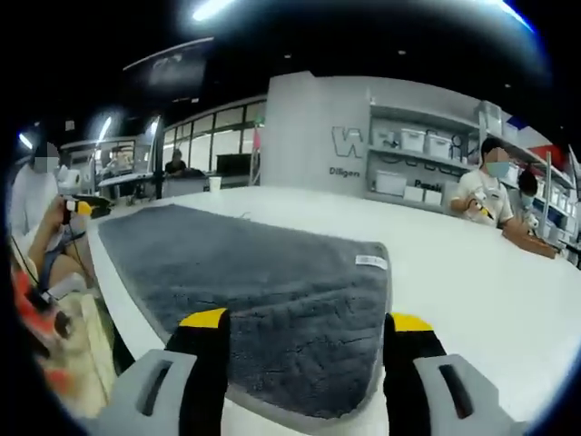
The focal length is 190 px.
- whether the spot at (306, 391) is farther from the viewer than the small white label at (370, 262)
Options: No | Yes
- No
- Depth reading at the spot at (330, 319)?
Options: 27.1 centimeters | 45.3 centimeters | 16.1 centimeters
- 16.1 centimeters
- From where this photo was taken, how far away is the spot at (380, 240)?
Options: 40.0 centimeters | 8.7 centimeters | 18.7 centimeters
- 40.0 centimeters
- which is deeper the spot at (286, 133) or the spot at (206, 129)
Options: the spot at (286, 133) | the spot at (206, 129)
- the spot at (206, 129)
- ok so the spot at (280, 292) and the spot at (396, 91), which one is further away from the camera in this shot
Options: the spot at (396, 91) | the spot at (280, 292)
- the spot at (396, 91)
